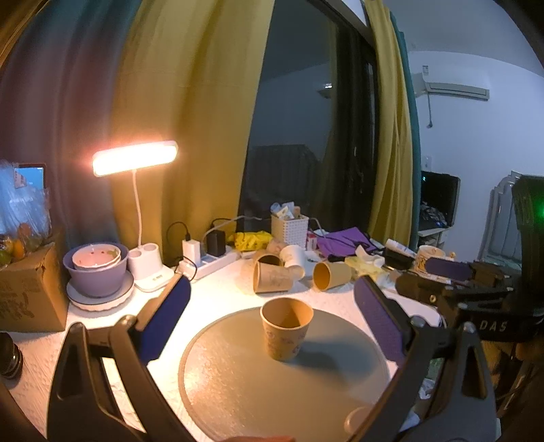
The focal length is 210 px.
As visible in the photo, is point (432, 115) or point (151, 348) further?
point (432, 115)

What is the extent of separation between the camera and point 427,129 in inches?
60.68

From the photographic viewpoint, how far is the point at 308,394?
0.200 m

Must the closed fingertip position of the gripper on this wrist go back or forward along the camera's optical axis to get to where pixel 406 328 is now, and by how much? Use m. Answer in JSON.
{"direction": "back", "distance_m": 0.068}

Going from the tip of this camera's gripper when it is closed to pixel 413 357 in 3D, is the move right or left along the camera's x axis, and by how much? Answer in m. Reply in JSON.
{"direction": "right", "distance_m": 0.051}

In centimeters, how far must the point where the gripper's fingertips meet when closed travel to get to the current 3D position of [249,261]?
48.6

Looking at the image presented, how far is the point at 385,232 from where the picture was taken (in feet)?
3.685

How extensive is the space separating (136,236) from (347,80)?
1460mm

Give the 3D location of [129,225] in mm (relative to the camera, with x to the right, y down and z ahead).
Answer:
(-334, 11, 409)

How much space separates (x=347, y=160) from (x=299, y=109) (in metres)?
0.433

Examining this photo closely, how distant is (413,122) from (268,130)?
38.37 inches

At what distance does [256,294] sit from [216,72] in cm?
55.7

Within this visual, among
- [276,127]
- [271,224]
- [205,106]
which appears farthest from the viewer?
[276,127]

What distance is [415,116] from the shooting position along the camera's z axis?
1.012 metres

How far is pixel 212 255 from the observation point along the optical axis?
566 mm

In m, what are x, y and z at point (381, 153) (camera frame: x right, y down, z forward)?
(0.659, -0.401, 1.069)

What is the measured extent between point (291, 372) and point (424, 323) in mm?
250

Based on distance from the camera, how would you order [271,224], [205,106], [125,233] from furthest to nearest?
1. [271,224]
2. [205,106]
3. [125,233]

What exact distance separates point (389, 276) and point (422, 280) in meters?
0.393

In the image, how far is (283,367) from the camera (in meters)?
0.249

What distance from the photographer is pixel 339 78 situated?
1.143 m

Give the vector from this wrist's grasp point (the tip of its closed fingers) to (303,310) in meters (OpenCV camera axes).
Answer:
(0.048, 0.098, 0.156)

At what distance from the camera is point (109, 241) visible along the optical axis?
1.287 ft

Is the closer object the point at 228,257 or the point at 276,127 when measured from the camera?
the point at 228,257

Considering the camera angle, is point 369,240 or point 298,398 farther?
point 369,240

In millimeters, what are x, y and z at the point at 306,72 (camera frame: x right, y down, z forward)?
(225, -948, 1073)

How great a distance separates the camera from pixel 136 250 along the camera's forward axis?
425mm
